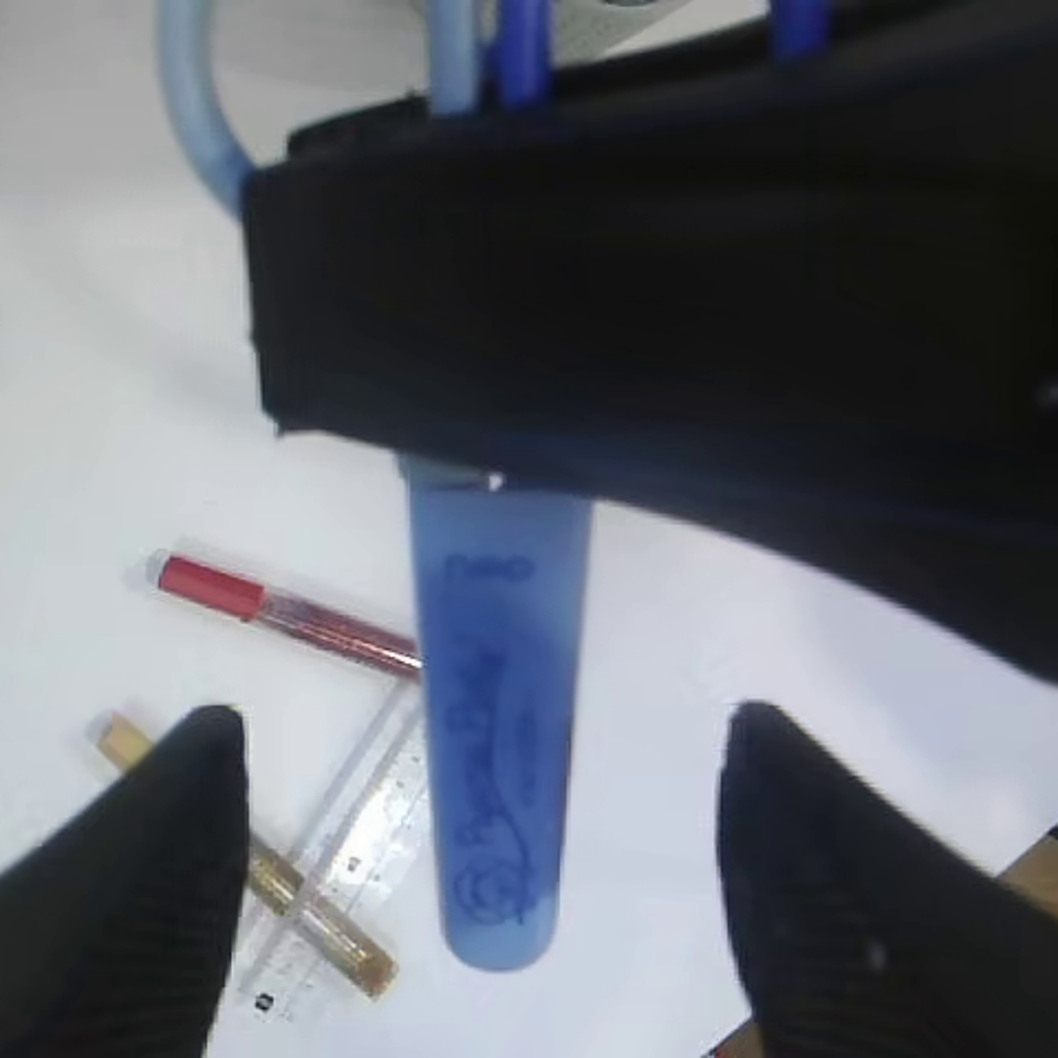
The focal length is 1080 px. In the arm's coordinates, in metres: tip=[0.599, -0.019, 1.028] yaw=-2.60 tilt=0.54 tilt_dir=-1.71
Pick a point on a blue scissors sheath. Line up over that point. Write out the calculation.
Blue scissors sheath: pixel (499, 752)
Where the gripper would land: (487, 778)
Gap right in the image ≈ -0.003 m
Gap up in the image ≈ 0.004 m
Image right, in the arm's axes = (cos(yaw), sin(yaw)) = (cos(-2.60), sin(-2.60)) = (-0.857, -0.516)
Image up, in the arm's axes = (-sin(yaw), cos(yaw)) = (0.516, -0.857)
Move = gap right × image right + gap up × image up = -0.003 × (-0.857, -0.516) + 0.004 × (0.516, -0.857) = (0.005, -0.002) m
Goal = tip + move = (0.599, -0.019) + (0.005, -0.002) = (0.604, -0.021) m
Distance to move = √(0.005² + (-0.002)²) = 0.005 m
Lined up before the move (within 0.02 m)? 0.005 < 0.02, so yes
